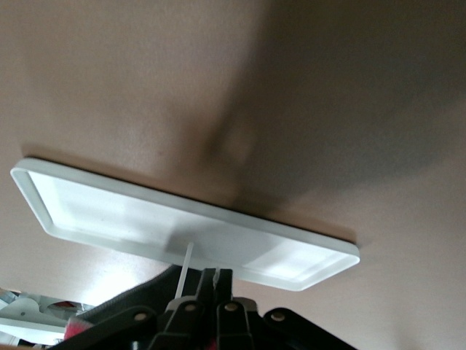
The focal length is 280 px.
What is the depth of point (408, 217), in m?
0.172
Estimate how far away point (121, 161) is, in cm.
16.2
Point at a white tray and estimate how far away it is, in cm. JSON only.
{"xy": [83, 207], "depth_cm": 20.9}
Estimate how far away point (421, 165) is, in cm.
13.6
